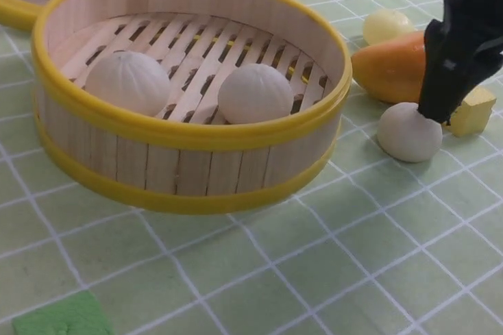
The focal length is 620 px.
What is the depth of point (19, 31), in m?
0.513
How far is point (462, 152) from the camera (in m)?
0.510
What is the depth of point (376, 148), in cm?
49.0
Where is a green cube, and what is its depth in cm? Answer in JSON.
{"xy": [66, 325], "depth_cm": 27.7}
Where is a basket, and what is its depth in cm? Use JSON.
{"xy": [176, 162], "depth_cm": 36.8}
